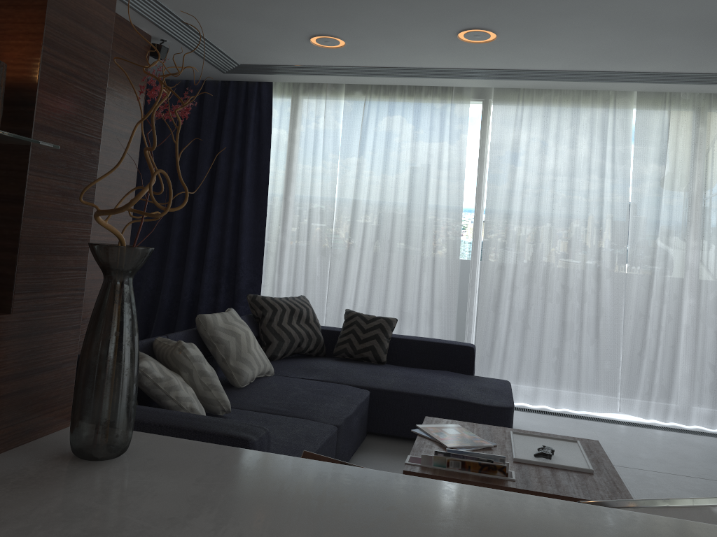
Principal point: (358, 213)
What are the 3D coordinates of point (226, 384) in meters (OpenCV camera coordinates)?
(-0.73, 0.95, 3.43)

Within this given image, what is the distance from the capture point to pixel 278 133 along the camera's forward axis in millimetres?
5568

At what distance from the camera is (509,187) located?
5.02m

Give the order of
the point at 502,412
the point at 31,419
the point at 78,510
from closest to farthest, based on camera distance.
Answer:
the point at 78,510 → the point at 31,419 → the point at 502,412

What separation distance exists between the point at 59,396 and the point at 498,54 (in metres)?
3.80

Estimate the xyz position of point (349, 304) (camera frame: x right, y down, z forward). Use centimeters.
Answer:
(-8, 79, 536)

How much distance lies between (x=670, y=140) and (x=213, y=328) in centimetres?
377

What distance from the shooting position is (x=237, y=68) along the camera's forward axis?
5182 mm

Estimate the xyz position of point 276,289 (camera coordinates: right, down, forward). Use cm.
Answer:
(-73, 67, 547)

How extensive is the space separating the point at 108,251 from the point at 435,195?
2.84m

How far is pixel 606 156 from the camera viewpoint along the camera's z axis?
4.91 metres

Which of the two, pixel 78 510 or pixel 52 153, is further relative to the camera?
pixel 52 153

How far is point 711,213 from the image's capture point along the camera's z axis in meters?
4.79

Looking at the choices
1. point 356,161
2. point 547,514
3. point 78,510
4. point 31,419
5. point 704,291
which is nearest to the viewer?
point 78,510

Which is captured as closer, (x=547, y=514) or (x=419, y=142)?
(x=547, y=514)

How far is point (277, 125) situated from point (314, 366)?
7.93 ft

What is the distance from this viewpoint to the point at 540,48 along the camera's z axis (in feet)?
13.4

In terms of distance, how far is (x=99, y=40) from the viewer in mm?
1135

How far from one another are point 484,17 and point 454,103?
1.64 meters

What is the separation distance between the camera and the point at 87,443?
5554 mm

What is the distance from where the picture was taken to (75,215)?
3.62 feet

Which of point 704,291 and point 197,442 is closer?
point 197,442

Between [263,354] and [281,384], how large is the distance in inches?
9.6
